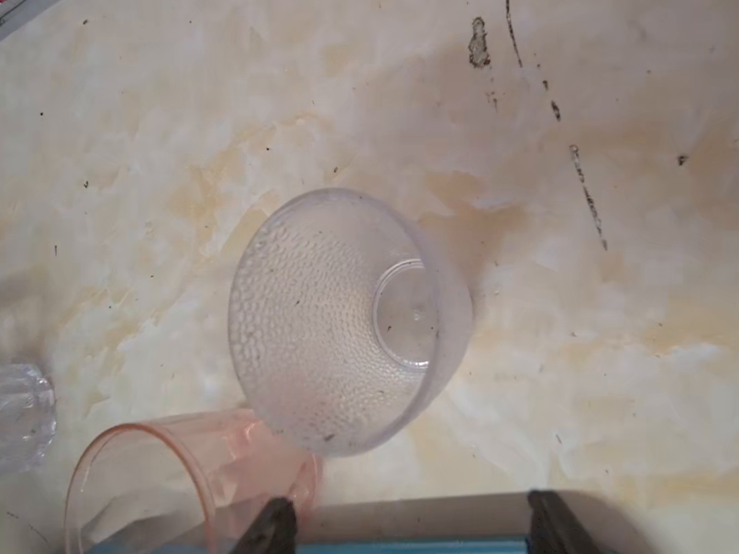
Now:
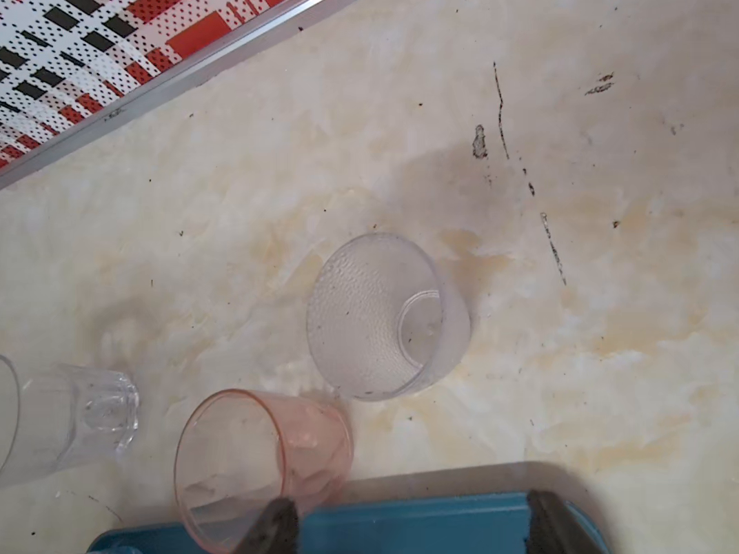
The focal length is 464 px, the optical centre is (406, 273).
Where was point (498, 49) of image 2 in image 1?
out of view
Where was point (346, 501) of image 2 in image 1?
[315, 533]
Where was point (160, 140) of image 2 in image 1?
[51, 57]
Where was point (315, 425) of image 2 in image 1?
[261, 459]
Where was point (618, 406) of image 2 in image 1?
[681, 420]
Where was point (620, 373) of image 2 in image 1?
[686, 374]
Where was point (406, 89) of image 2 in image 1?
out of view
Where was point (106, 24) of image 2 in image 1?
out of view
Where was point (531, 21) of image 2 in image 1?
out of view
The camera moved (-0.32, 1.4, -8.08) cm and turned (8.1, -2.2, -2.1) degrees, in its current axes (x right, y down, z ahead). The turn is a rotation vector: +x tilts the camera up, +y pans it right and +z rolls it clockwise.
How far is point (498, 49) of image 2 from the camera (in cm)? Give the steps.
Match in image 1: out of view, so can't triangulate
Depth ≈ 31.1 cm
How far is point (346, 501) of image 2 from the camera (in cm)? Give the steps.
Match in image 1: (315, 533)
Lens distortion: small, but non-square pixels can throw off triangulation
Depth ≈ 28.6 cm
